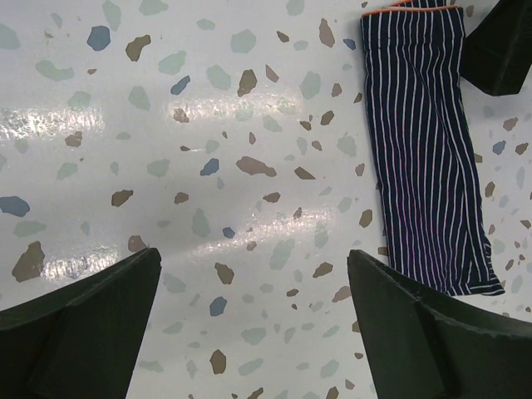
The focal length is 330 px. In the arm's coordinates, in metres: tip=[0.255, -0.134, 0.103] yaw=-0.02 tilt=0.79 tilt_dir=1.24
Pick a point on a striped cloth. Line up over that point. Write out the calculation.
Striped cloth: pixel (438, 244)
Going straight down, the gripper lands at: (220, 223)
Gap right in the picture: about 0.197 m
Gap up in the picture: about -0.027 m
Picture right, in the arm's axes = (cos(yaw), sin(yaw)) = (cos(-0.02), sin(-0.02)) = (1.000, -0.020)
Picture up, in the arm's axes = (-sin(yaw), cos(yaw)) = (0.020, 1.000)
Move = gap right * picture right + gap up * picture up = 0.197 * (1.000, -0.020) + (-0.027) * (0.020, 1.000) = (0.196, -0.031) m
New position = tip + move = (0.255, -0.134) + (0.196, -0.031) = (0.451, -0.165) m
Length of the move = sqrt(0.196^2 + (-0.031)^2) = 0.198 m
Lined up before the move (within 0.02 m)? 0.198 >= 0.02, so no
